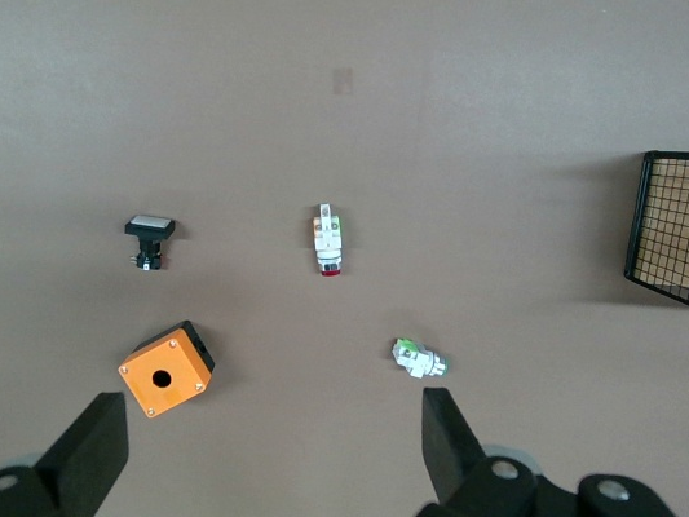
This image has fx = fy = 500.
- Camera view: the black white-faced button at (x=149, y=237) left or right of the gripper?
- left
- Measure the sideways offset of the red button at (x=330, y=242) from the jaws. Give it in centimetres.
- right 3.4 centimetres
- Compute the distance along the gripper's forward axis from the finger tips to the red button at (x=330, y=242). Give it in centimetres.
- 40.7 centimetres
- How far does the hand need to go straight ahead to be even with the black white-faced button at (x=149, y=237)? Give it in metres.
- 0.406 metres
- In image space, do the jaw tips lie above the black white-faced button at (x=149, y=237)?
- no
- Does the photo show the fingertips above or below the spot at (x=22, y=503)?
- above
